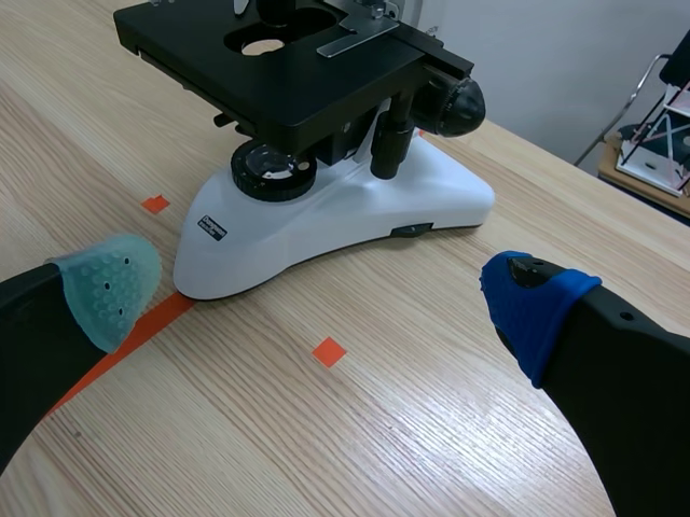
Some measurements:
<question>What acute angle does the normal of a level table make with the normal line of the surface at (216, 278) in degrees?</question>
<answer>68</answer>
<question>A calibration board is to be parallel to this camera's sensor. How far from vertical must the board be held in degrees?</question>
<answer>52</answer>
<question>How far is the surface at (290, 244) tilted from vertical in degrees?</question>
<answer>5</answer>
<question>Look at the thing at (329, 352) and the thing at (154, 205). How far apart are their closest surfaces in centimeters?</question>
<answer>19.7</answer>
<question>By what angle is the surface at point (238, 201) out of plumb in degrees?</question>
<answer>61</answer>
